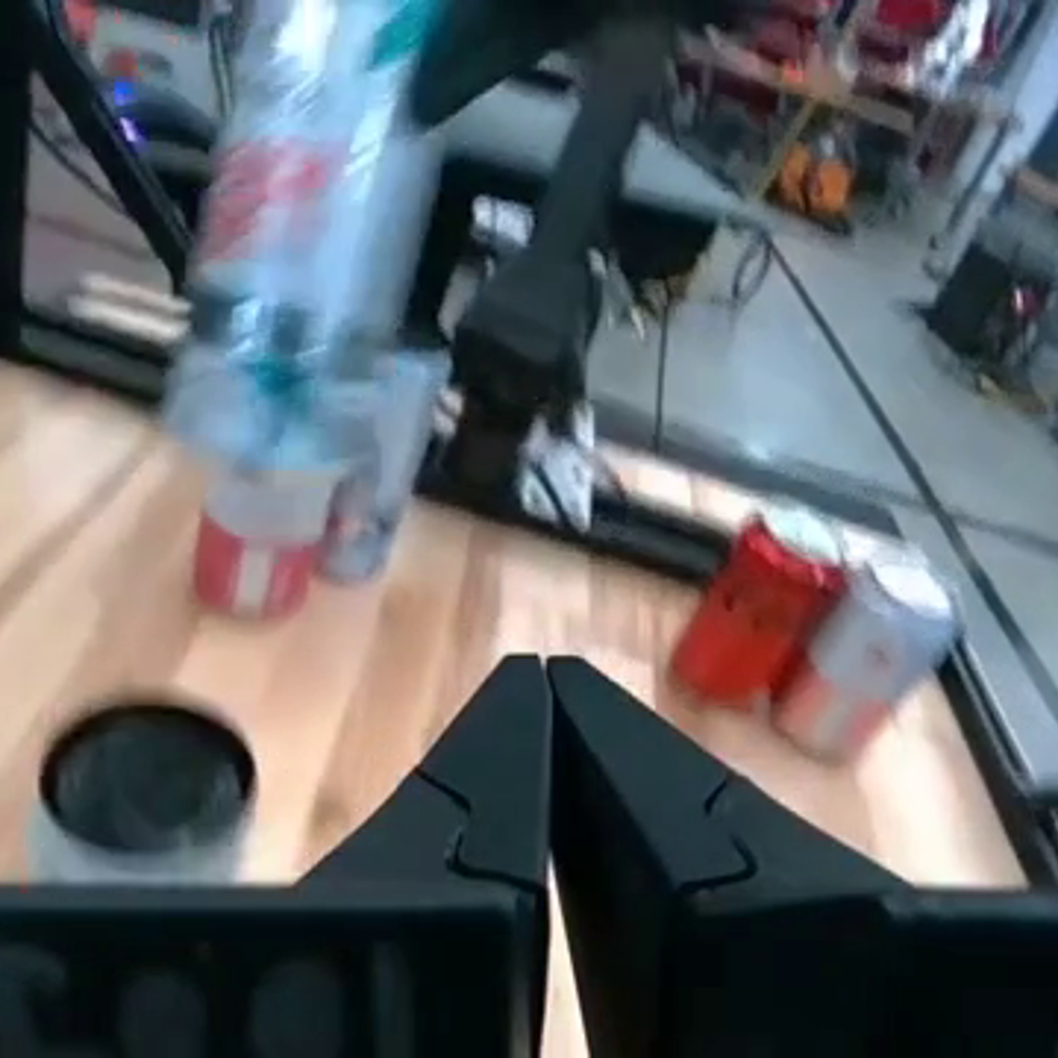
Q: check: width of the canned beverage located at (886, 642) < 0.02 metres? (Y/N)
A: N
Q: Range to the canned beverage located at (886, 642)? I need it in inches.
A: 20.6
